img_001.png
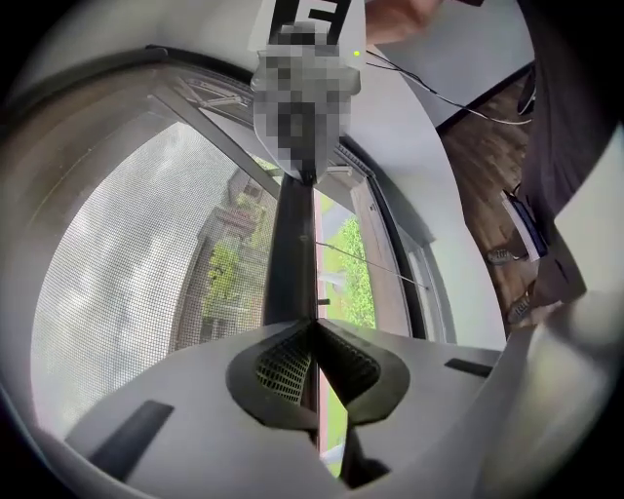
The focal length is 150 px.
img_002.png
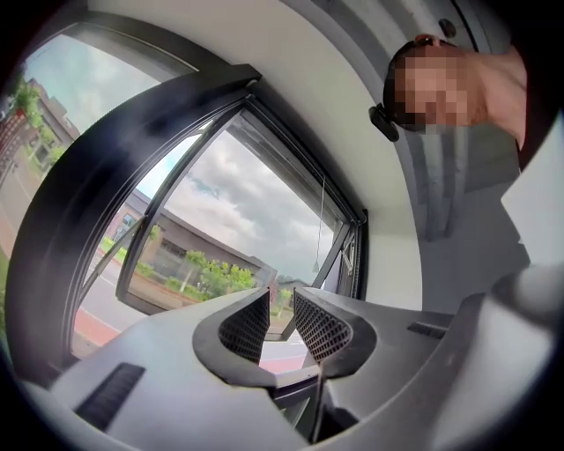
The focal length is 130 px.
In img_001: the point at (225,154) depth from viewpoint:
36.4 centimeters
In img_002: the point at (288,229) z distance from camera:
55.5 centimeters
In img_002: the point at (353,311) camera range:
6.4 centimeters
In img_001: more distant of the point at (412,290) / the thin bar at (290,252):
The point at (412,290)
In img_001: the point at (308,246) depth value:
12.2 centimeters
